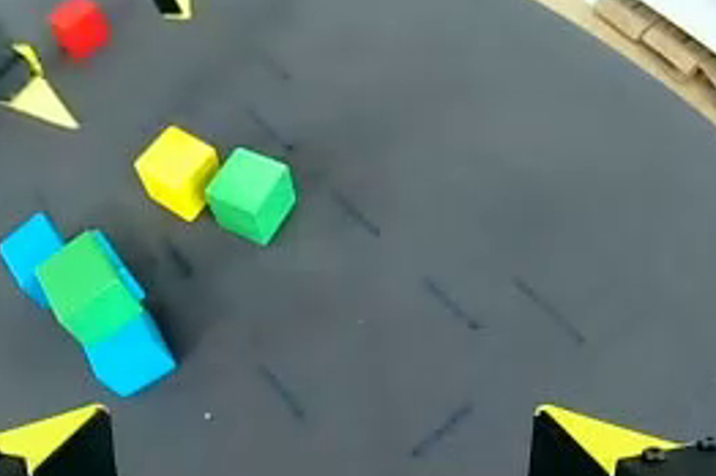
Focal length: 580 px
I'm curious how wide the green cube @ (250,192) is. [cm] 3.8
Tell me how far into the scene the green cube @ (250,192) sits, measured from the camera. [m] 0.263
